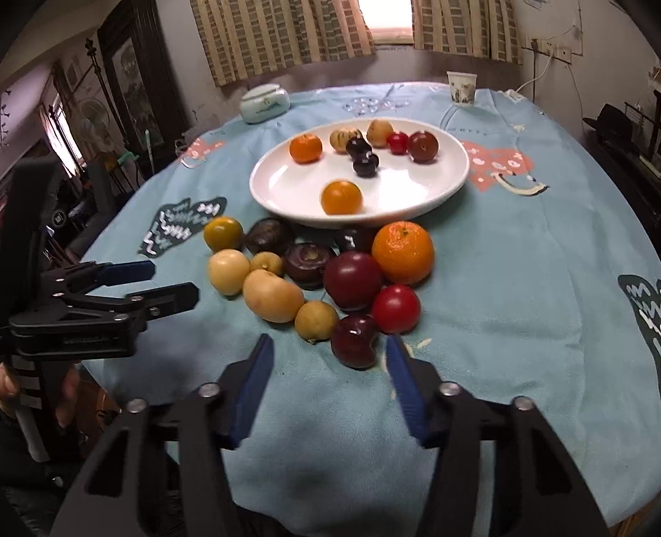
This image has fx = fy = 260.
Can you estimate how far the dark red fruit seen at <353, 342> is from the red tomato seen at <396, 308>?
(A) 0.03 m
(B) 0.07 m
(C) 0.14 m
(A) 0.03 m
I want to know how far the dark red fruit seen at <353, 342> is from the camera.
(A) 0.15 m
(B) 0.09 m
(A) 0.15 m
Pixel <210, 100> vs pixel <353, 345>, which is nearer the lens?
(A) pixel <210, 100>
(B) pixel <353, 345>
(B) pixel <353, 345>
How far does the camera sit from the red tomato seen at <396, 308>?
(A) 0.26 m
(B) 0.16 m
(B) 0.16 m
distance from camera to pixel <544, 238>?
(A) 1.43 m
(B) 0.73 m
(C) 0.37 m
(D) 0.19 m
(D) 0.19 m
